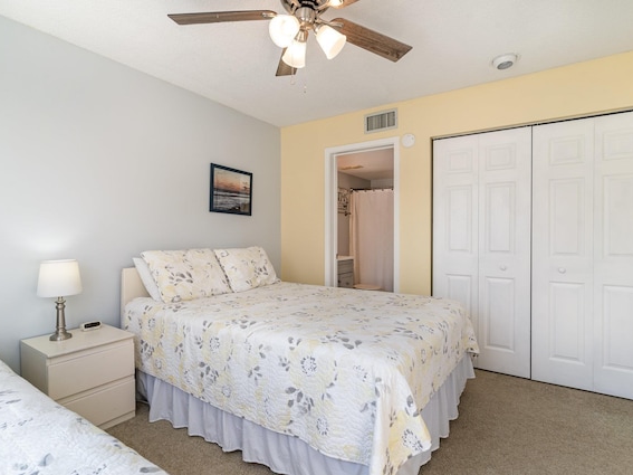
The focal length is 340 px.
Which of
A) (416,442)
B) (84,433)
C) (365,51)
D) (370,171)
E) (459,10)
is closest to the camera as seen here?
(84,433)

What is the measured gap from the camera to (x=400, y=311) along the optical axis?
2118mm

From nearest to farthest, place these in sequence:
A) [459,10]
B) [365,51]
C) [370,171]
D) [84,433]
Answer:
[84,433]
[459,10]
[365,51]
[370,171]

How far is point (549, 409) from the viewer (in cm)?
238

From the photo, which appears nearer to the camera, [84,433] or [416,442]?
[84,433]

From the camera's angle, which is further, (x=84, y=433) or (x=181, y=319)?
(x=181, y=319)

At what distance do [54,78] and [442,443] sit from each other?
332 cm

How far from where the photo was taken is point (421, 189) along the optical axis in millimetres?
3324

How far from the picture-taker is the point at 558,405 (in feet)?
8.04

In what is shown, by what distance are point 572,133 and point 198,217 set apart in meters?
3.22

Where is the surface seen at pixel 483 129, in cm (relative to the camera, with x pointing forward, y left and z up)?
(303, -147, 95)

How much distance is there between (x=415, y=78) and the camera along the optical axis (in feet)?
9.45

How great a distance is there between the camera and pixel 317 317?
77.5 inches

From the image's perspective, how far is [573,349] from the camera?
2.74m

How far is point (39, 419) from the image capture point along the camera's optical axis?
93cm

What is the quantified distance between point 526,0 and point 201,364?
2.72 metres

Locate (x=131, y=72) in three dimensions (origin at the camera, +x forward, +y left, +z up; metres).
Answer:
(2.61, 1.45, 1.29)

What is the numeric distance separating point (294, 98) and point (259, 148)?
31.7 inches

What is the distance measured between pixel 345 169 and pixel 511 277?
3269 millimetres

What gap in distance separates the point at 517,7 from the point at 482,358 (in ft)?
8.77

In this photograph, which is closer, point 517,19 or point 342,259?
point 517,19

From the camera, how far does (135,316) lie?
7.57ft

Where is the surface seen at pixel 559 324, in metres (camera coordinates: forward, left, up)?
(2.80, -1.96, -0.70)
